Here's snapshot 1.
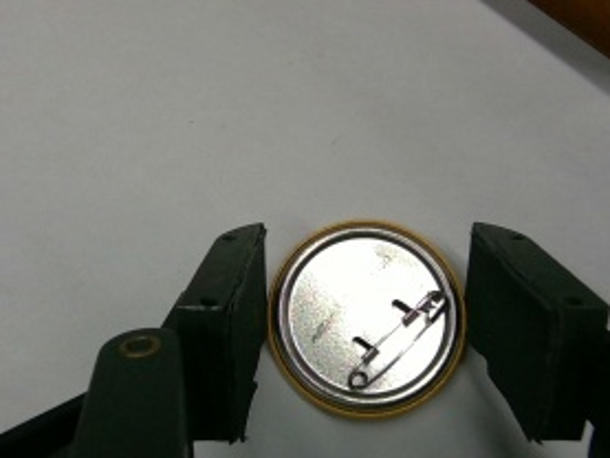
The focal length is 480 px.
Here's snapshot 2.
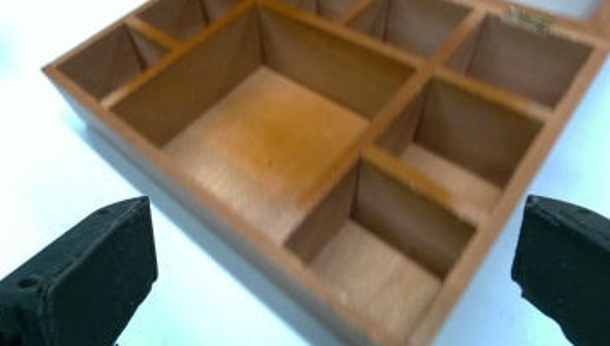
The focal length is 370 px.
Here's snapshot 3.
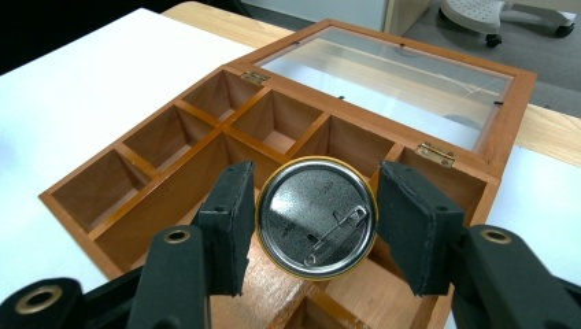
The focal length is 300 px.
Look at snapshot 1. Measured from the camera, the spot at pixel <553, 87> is 13.0 centimetres away.
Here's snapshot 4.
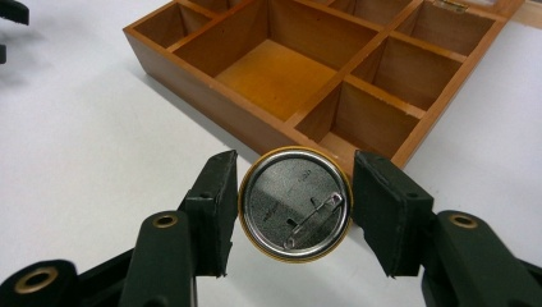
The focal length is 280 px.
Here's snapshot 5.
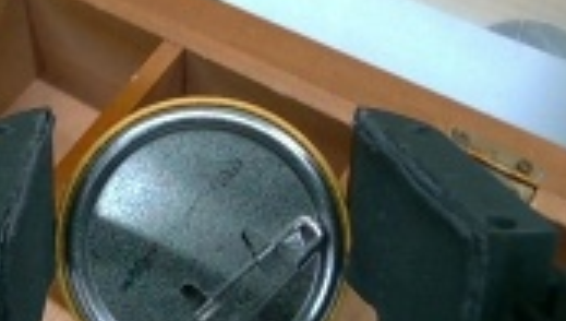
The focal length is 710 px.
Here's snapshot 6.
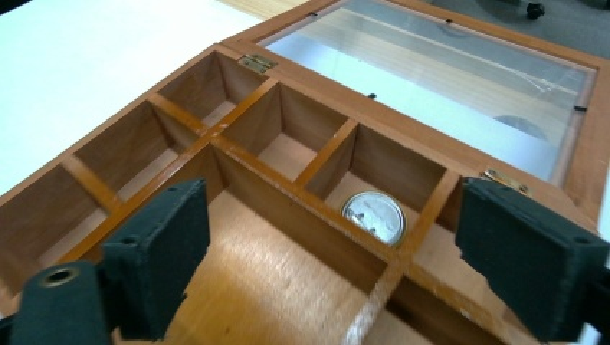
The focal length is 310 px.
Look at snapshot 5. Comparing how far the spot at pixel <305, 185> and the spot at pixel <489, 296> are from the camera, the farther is the spot at pixel <305, 185>.
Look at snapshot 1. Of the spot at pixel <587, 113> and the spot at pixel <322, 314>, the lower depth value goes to the spot at pixel <322, 314>.
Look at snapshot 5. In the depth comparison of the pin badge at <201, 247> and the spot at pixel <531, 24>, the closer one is the pin badge at <201, 247>.
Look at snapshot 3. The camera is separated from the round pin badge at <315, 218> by 9.1 centimetres.
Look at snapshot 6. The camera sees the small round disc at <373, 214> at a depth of 20.3 centimetres.
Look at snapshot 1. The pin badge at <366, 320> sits 9.0 centimetres from the camera.
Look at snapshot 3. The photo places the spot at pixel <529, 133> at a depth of 30.9 centimetres.
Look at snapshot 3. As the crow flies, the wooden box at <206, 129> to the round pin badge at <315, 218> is 19.3 centimetres.
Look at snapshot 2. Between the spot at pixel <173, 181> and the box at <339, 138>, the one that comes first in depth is the spot at pixel <173, 181>.
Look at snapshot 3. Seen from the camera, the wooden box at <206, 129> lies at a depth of 26.0 centimetres.
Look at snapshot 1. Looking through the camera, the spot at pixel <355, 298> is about 9.2 centimetres away.
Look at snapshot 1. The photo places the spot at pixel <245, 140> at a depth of 13.0 centimetres.
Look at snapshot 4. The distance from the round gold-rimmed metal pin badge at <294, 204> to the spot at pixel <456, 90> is 15.1 centimetres.
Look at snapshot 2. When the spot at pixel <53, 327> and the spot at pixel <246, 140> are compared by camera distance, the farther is the spot at pixel <246, 140>.
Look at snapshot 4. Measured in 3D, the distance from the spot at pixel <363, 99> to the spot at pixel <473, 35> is 12.9 centimetres.
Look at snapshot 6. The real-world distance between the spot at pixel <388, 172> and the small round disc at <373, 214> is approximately 3.0 centimetres.
